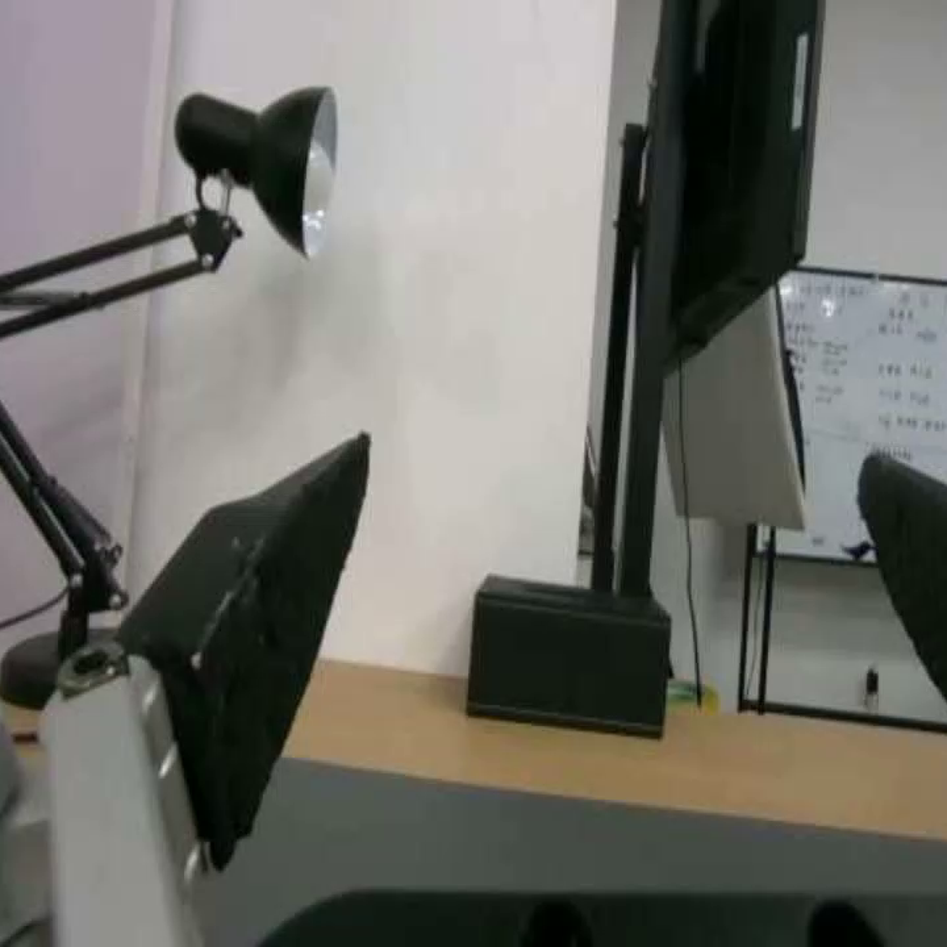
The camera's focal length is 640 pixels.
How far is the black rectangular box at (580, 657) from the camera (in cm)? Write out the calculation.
Actual size ≈ 19.7 cm
Edge pixels: (472, 644), (667, 668)
Size in pixels = √((667 − 472)² + (668 − 644)²) = 196 px
Distance = focal length × actual size / size in pixels = 640 × 19.7 / 196 = 64.3 cm
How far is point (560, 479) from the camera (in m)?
0.78
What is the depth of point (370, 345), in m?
0.78
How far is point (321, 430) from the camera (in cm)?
77.9
